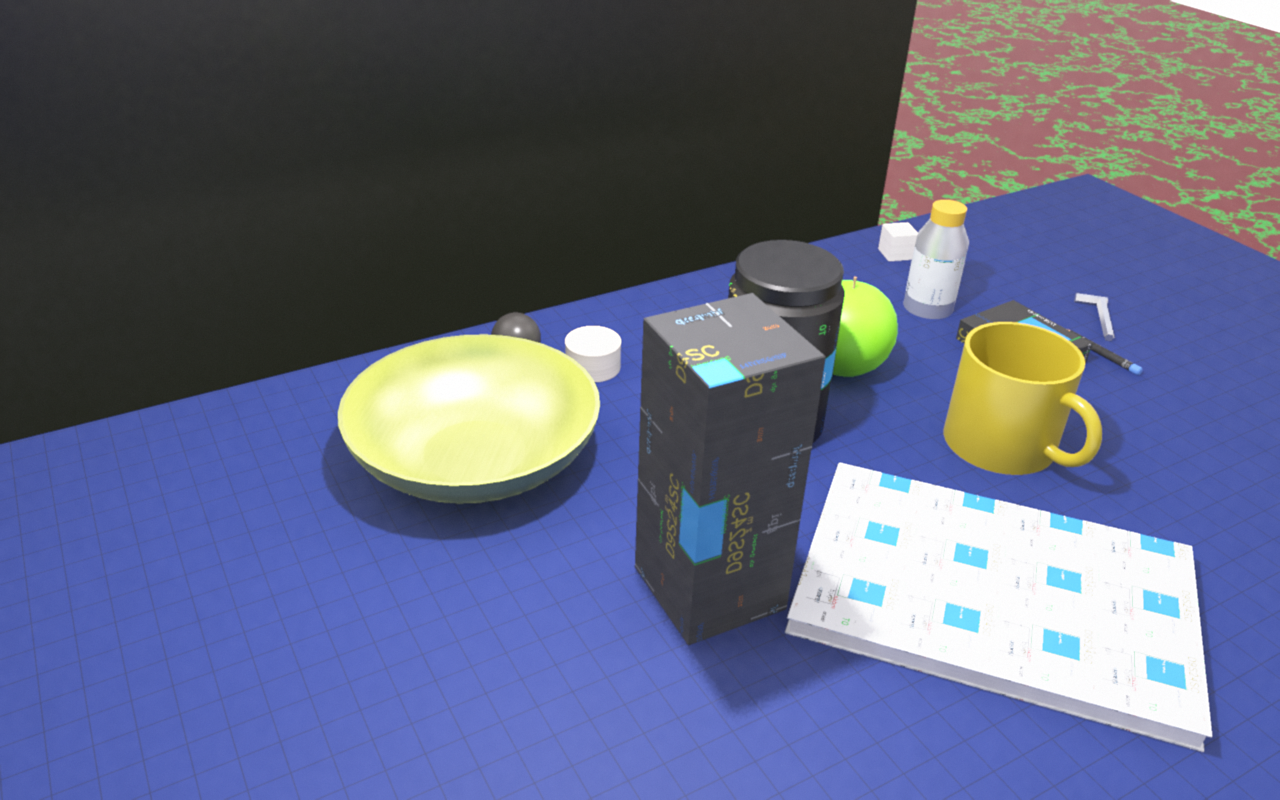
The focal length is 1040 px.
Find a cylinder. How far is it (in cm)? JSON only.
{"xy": [595, 351], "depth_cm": 86.7}
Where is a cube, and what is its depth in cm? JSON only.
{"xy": [897, 241], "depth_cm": 106.2}
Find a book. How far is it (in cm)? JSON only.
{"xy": [1009, 602], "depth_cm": 66.4}
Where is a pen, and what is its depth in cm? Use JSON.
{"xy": [1113, 357], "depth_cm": 92.3}
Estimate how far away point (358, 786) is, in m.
0.559
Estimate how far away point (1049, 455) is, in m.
0.781
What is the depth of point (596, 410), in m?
0.762
